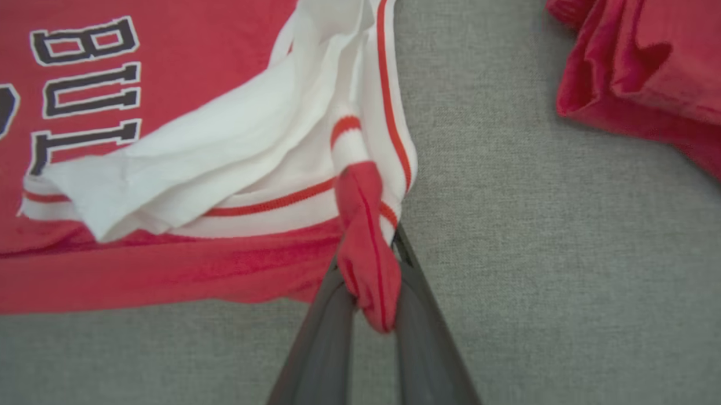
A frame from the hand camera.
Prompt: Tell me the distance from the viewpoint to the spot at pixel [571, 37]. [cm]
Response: 14.2 cm.

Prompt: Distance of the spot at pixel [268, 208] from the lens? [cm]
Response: 12.5 cm.

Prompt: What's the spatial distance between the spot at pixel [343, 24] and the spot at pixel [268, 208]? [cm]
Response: 9.3 cm.

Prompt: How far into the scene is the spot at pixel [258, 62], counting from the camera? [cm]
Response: 13.8 cm.

